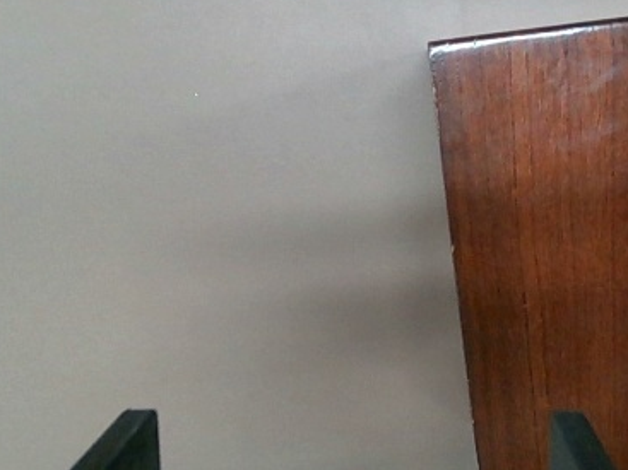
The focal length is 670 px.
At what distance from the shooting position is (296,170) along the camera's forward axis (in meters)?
0.58

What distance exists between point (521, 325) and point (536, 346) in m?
0.01

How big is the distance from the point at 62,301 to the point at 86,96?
19.0 cm

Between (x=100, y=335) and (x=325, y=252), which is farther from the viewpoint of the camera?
(x=100, y=335)

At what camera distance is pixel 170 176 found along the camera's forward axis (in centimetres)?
59.7

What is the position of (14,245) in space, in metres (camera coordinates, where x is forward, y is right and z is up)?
(0.636, -0.267, -0.007)

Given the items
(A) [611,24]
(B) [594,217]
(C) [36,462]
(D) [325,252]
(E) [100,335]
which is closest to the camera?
(A) [611,24]

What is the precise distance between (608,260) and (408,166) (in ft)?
0.78

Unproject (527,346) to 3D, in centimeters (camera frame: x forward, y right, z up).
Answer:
(36.9, 12.1, -6.3)

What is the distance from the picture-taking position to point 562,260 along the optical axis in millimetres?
353

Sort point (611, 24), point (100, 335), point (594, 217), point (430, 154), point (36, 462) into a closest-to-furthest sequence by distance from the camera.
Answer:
point (611, 24)
point (594, 217)
point (430, 154)
point (100, 335)
point (36, 462)

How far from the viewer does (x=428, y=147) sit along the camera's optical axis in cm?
55.4

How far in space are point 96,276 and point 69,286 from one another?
0.092ft

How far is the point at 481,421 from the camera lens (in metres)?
0.39

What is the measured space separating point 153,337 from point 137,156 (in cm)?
16.7

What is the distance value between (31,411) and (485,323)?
48.6 centimetres

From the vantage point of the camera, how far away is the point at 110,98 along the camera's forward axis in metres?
0.59

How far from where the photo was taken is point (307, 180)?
0.58 m

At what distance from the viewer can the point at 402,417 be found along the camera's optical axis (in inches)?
24.45

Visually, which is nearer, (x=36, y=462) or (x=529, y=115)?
(x=529, y=115)

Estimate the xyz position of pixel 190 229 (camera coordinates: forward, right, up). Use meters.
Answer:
(0.606, -0.107, 0.006)

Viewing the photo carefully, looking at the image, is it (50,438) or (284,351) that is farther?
(50,438)

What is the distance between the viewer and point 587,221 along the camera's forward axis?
345 millimetres
